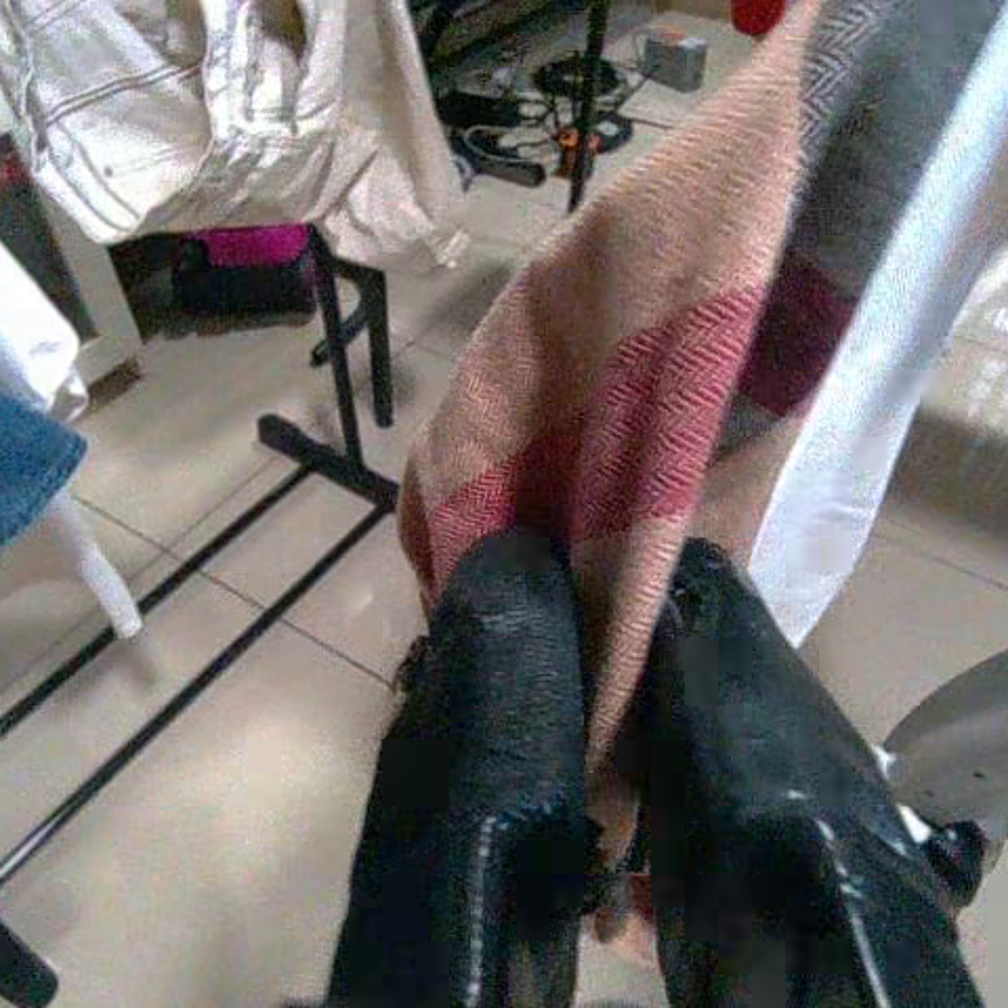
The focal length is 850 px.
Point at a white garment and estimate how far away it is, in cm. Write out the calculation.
Position in the image: (154, 145)
Edges: (19, 134), (442, 134)
Size in the image = 442 − 19 = 423 px
Real size ≈ 35.6 cm
Distance = focal length × real size / size in the image = 850 × 35.6 / 423 = 71.5 cm
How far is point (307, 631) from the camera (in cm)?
102.1
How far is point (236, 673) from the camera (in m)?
0.982
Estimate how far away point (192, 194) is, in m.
0.689
